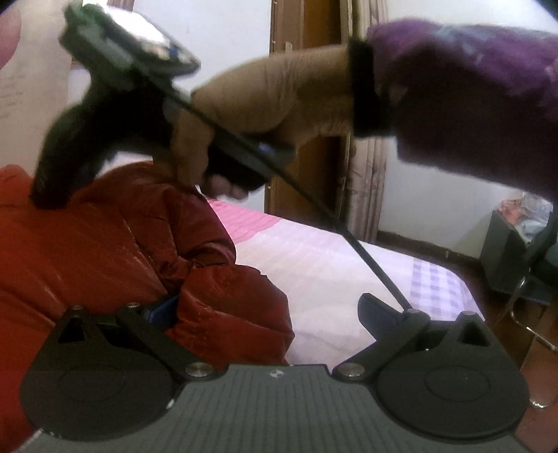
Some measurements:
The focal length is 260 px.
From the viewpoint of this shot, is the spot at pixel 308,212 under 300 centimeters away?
Yes
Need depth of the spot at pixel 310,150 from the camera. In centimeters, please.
Approx. 101.5 centimeters
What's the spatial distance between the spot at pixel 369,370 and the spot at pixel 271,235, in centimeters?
Approx. 33.6 centimeters
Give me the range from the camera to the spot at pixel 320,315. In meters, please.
Approx. 0.242 meters
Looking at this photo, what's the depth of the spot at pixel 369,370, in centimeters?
Approx. 6.1 centimeters
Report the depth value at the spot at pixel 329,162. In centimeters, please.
Approx. 115.7 centimeters
